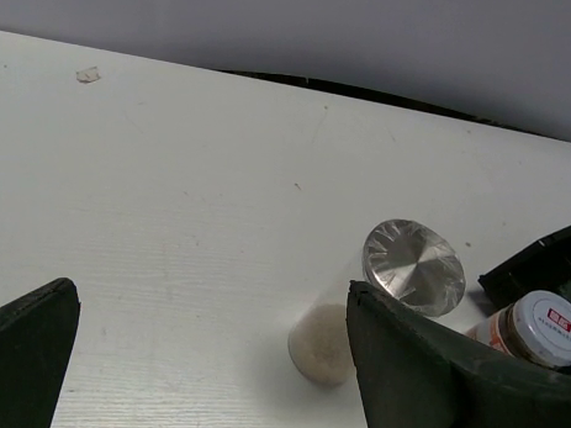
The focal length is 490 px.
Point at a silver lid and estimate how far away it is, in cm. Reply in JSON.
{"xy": [411, 262], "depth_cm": 30.1}
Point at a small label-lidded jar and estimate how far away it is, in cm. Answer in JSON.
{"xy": [539, 329], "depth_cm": 37.4}
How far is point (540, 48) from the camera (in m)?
0.617
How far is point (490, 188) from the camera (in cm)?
60.6
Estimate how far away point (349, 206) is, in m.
0.529
